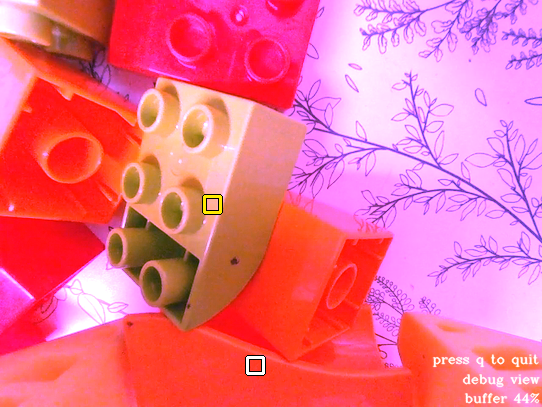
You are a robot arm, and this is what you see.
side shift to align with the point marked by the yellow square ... Left: 0.5 inches
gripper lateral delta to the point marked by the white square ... Left: 0.2 inches
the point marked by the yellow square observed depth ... 2.5 inches
